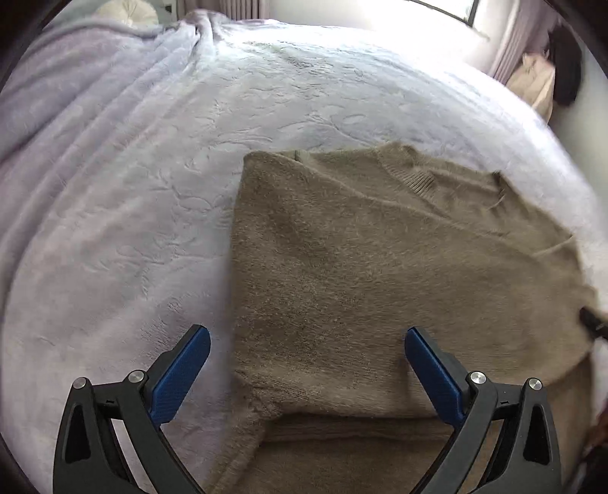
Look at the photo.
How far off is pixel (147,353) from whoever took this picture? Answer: Around 10 cm
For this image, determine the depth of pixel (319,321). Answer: Around 12 cm
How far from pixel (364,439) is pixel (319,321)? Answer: Around 7 cm
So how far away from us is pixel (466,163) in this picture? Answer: Around 20 cm
